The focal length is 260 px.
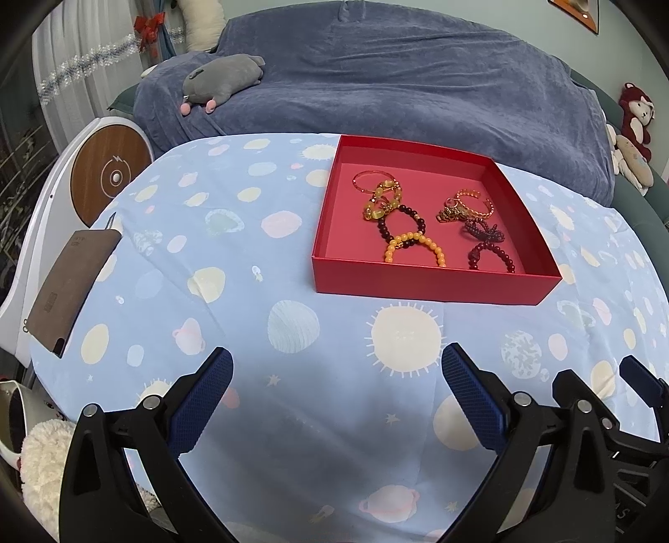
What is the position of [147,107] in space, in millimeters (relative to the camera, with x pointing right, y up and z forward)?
(-822, 722, 724)

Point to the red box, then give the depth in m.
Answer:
[430, 288], 0.209 m

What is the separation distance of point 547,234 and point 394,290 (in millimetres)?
290

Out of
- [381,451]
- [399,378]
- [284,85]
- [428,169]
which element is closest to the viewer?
[381,451]

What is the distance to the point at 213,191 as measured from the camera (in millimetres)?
341

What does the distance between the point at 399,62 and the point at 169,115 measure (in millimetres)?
1044

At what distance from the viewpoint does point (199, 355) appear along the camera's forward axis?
0.191 meters

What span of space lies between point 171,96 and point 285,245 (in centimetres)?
107.3

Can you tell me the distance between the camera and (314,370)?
0.617 ft

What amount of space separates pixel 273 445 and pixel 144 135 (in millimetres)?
1242

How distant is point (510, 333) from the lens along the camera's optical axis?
0.199m

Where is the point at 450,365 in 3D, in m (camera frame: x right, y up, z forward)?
(0.048, -0.038, 0.093)

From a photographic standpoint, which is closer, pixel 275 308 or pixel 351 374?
pixel 351 374

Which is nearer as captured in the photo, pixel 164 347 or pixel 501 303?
pixel 164 347

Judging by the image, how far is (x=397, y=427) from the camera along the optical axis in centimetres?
15.9

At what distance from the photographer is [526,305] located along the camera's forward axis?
216mm

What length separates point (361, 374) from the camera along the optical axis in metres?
0.186

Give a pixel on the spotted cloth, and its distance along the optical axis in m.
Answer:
(251, 317), 0.215 m

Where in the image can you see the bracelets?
(418,234)

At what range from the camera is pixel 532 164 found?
0.700m
